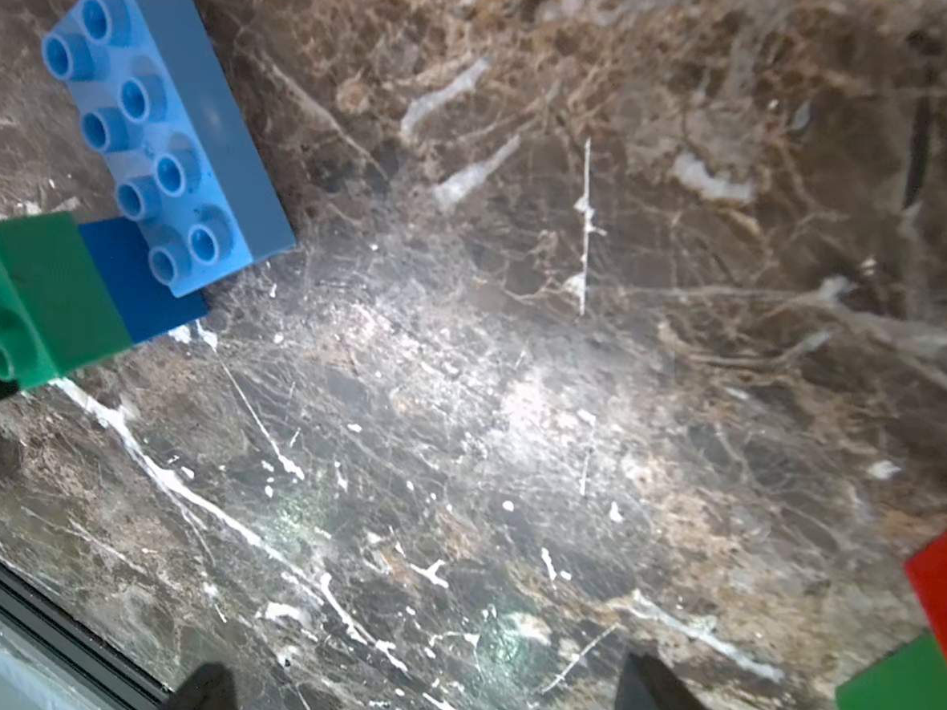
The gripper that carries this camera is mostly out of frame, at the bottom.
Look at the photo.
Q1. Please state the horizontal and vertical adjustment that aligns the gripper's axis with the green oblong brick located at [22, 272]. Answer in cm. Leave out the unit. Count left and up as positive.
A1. 8.7, 5.7

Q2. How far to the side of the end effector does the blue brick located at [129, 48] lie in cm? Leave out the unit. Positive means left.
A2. 7.1

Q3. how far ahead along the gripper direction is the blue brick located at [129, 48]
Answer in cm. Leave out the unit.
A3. 8.0

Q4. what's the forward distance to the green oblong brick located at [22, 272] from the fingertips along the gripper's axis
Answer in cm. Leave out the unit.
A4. 4.7

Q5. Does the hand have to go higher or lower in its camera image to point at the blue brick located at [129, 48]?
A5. up

